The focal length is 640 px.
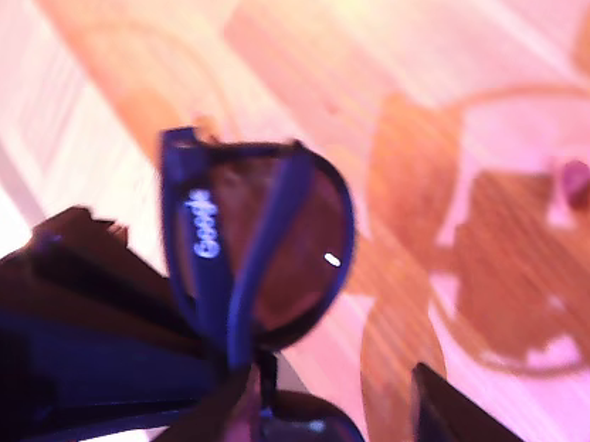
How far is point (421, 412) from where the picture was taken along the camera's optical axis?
11.4 centimetres

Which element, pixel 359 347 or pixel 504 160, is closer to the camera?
pixel 504 160

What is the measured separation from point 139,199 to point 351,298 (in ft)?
0.516

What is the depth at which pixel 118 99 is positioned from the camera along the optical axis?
0.385 metres

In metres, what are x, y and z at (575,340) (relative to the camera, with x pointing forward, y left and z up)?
(0.218, -0.097, -0.042)

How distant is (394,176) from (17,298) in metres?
0.155

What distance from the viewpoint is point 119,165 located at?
1.274 feet

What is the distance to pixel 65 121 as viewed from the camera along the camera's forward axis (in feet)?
1.401

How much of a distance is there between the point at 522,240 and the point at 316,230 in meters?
0.107

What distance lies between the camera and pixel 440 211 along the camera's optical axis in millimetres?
251

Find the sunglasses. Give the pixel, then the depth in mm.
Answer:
[274, 248], 149 mm

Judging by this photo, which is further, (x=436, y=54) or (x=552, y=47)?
(x=436, y=54)

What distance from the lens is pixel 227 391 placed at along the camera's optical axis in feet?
0.377

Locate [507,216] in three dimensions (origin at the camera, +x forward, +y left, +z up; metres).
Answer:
(0.233, -0.078, 0.002)

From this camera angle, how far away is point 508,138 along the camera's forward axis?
9.14 inches

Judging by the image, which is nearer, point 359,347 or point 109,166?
point 359,347

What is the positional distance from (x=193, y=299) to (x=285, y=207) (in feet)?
0.117

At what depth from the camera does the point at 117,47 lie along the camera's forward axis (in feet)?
1.259
